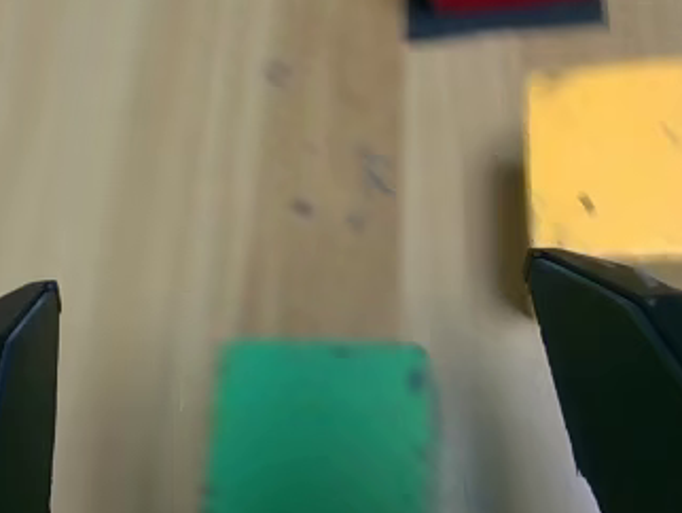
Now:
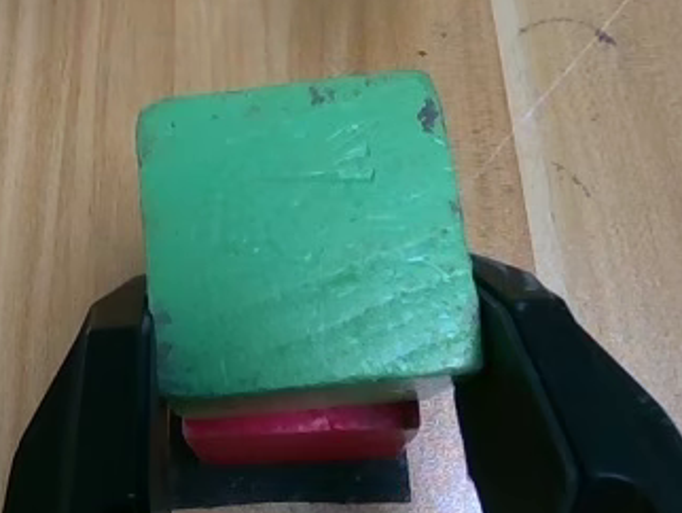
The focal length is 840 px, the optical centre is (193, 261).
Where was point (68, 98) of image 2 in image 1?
out of view
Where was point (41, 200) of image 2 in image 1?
out of view
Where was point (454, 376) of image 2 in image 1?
on the gripper
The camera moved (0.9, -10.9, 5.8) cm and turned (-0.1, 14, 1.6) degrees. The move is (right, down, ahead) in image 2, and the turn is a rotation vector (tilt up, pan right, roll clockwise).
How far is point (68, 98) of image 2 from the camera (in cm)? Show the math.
Same point in image 1: out of view, so can't triangulate
Depth ≈ 21.1 cm
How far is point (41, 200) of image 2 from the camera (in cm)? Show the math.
Same point in image 1: out of view, so can't triangulate
Depth ≈ 20.2 cm
